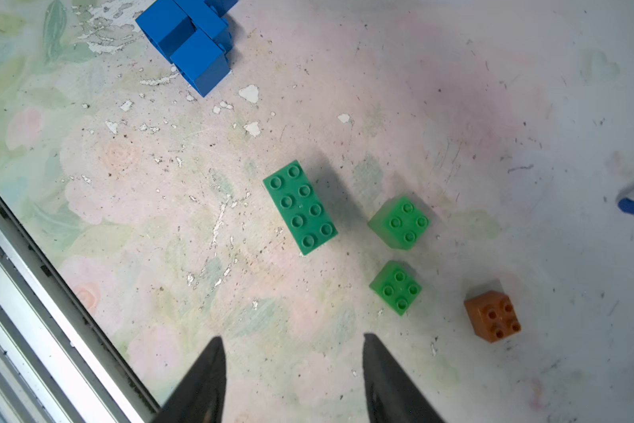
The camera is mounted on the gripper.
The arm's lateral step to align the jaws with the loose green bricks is 0.9 cm to the right.
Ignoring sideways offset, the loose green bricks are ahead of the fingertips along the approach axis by 12.0 cm.
